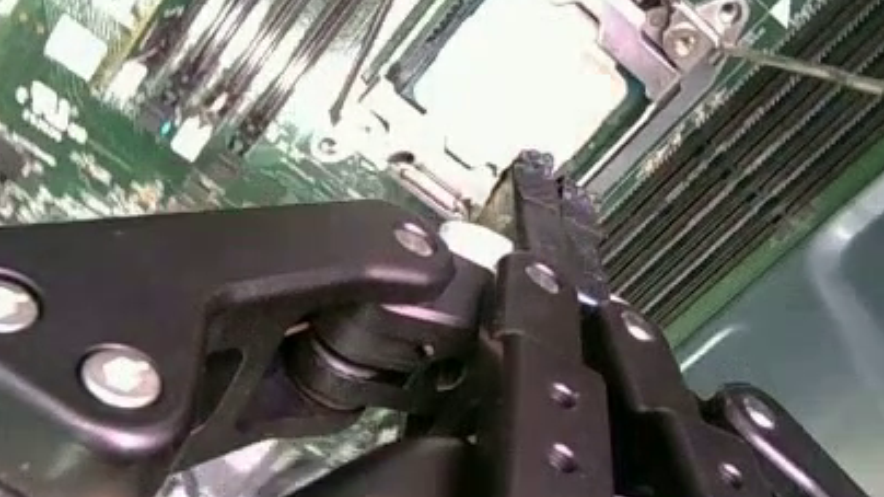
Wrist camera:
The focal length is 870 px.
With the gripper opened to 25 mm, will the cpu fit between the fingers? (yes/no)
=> No.
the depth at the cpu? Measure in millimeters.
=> 217 mm.
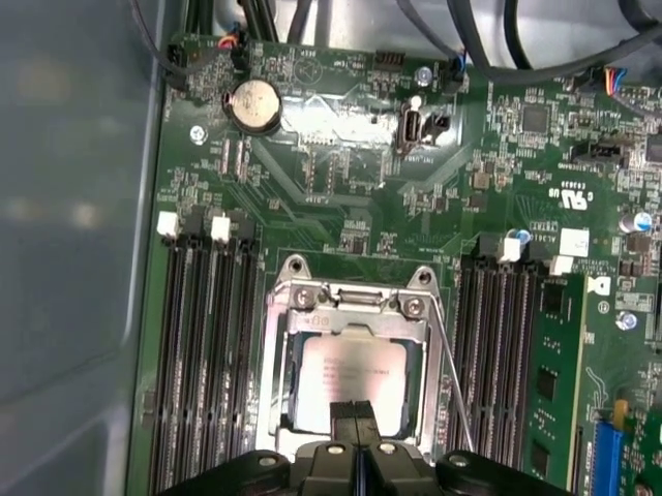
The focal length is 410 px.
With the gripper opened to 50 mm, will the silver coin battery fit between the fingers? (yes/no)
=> Yes.
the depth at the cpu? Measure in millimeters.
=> 168 mm.
